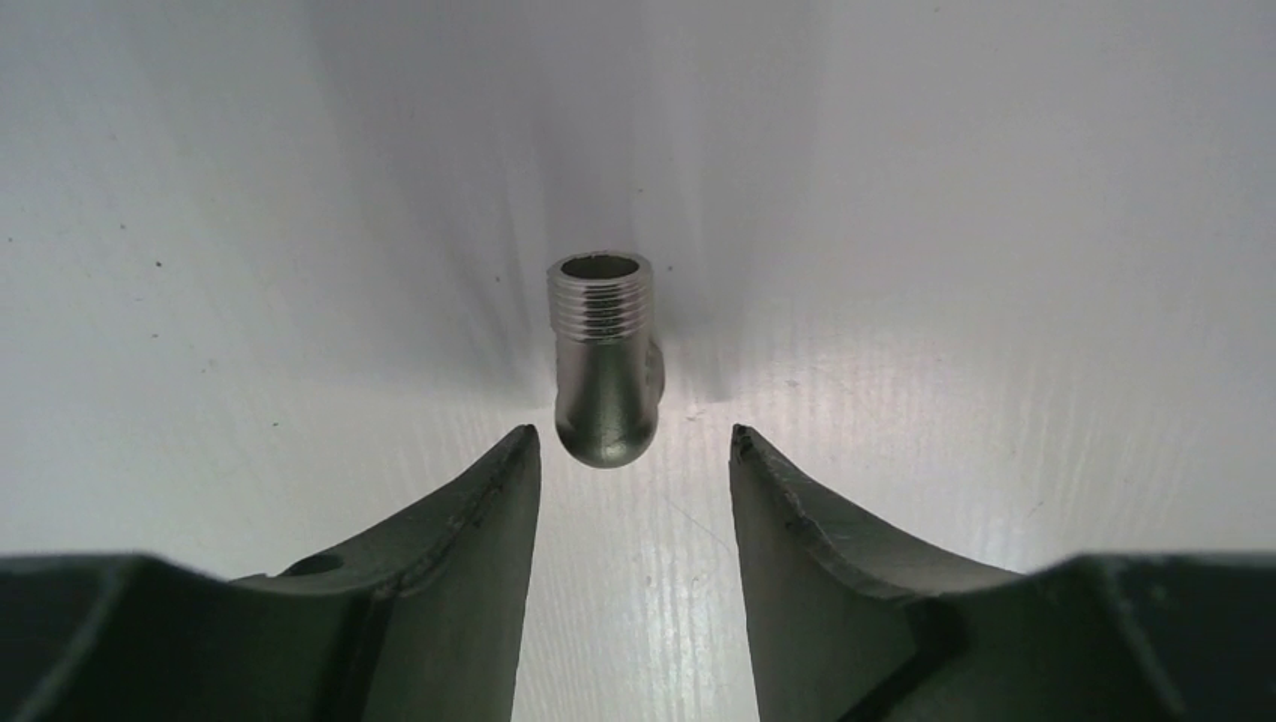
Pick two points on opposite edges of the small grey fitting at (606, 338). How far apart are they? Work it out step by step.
Actual span ≈ 4.4 cm
Edge pixels: (602, 251), (613, 466)
Span in pixels = √((613 − 602)² + (466 − 251)²) = 215 px
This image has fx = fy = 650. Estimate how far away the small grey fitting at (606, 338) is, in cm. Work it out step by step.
Depth = focal length × actual span / span in pixels = 650 × 4.4 / 215 = 13.3 cm
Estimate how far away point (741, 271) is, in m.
0.145
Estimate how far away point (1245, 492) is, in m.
0.179
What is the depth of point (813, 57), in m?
0.125
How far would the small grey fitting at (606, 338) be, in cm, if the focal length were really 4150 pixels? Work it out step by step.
Depth = focal length × actual span / span in pixels = 4150 × 4.4 / 215 = 84.9 cm
